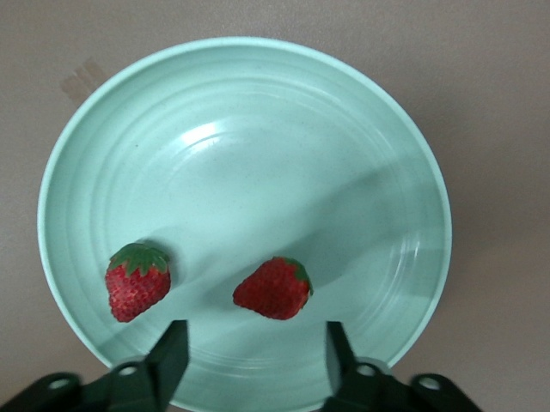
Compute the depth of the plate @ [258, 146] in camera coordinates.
6.6 inches from the camera.
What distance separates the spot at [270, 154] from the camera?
About 6.6 inches.
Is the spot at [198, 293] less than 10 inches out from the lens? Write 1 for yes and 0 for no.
1
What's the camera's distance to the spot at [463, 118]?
It's roughly 6.5 inches from the lens.
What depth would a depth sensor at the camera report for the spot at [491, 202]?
Looks like 7.0 inches.
